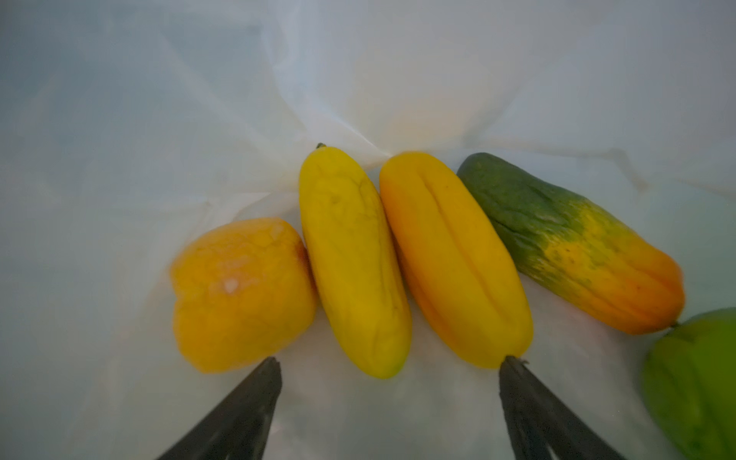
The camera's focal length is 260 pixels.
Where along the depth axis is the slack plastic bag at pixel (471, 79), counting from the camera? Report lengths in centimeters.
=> 24.9 cm or so.
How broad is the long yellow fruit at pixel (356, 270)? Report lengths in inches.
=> That'd be about 1.6 in.
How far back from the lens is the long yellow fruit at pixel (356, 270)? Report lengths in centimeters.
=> Depth: 12.0 cm.
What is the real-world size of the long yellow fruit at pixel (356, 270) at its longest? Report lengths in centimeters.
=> Estimated 11.4 cm.
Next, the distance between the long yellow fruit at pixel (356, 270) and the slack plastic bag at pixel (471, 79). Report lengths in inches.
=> ~8.7 in
